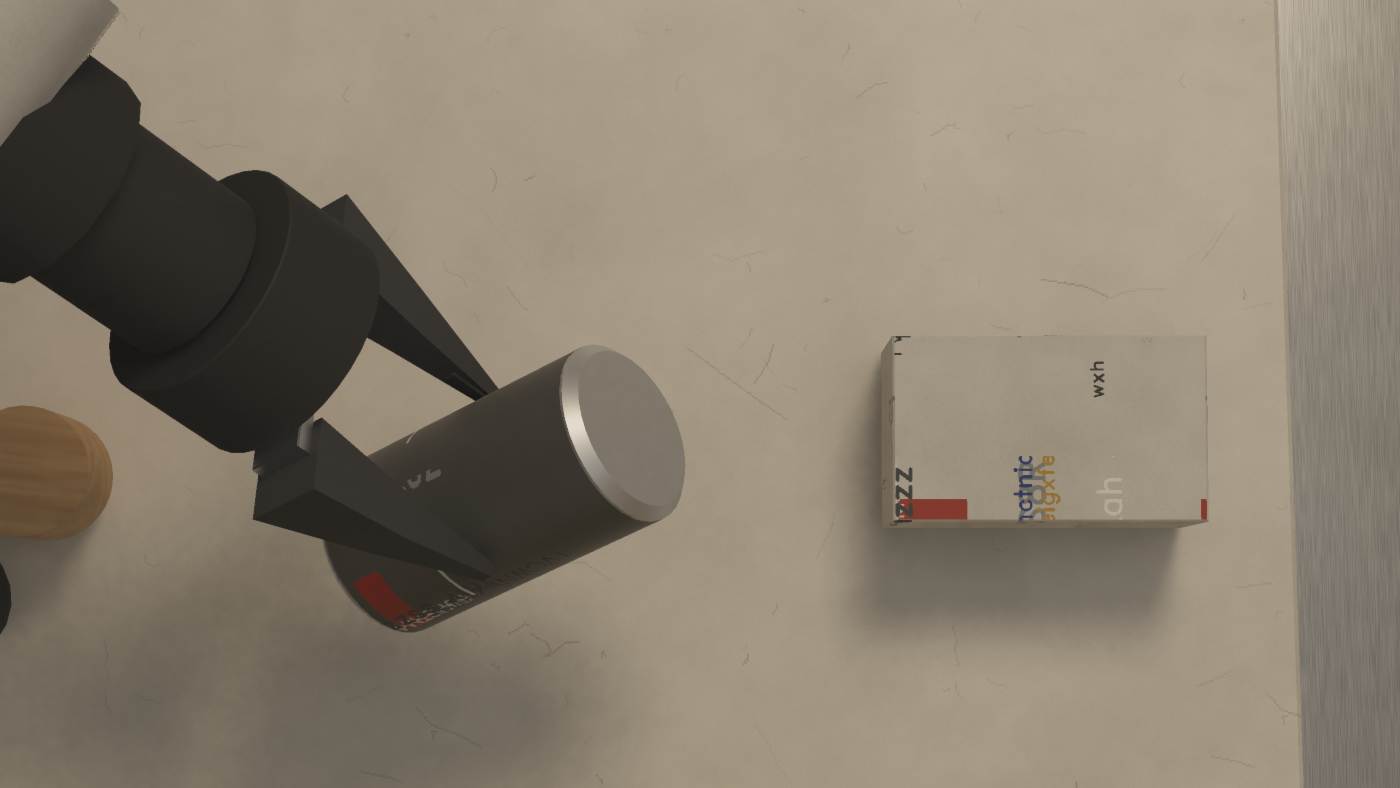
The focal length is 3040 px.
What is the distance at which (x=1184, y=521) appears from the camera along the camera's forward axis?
115.3cm

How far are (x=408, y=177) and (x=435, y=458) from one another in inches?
8.18

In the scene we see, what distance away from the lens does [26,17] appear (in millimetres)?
884

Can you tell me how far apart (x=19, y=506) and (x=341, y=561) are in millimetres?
166

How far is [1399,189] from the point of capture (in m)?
2.01

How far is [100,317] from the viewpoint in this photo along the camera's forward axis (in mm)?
968

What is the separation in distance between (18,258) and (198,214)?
60mm

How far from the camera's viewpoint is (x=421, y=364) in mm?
1083

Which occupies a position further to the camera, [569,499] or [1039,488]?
[1039,488]

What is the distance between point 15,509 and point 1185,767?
47.3 cm

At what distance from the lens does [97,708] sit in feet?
4.00

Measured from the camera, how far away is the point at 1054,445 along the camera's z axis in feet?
3.79

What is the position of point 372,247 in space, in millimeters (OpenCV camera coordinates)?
(-114, -51, 1058)

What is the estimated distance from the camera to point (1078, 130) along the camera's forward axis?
48.73 inches

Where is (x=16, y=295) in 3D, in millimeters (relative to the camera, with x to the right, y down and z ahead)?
(-277, -40, 1233)

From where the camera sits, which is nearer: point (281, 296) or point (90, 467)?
point (281, 296)

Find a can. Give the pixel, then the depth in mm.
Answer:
(525,484), 1039 mm

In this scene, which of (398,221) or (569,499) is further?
(398,221)
